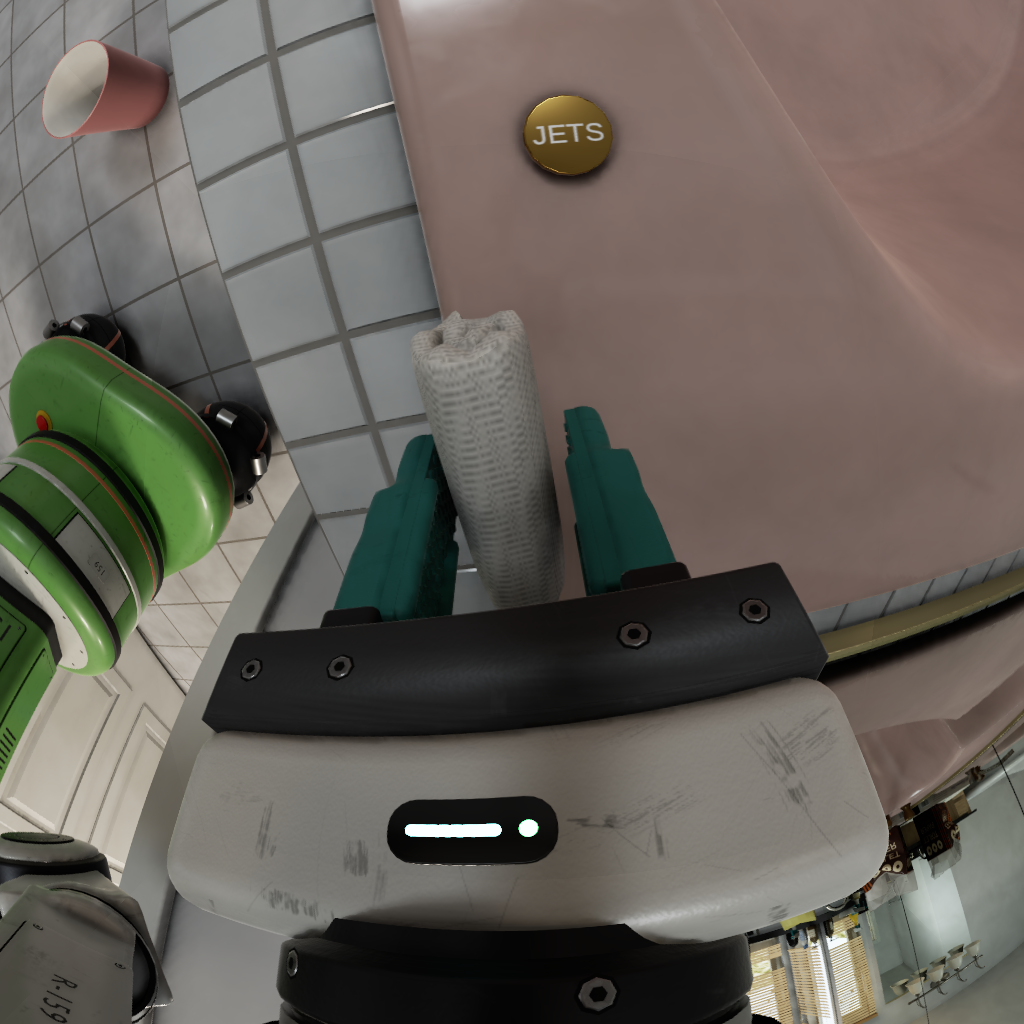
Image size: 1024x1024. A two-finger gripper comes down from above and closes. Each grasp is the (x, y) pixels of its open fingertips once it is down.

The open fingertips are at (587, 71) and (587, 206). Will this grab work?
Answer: Yes

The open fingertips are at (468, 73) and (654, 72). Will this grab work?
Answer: No

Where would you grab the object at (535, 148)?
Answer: [[507, 99], [622, 176]]

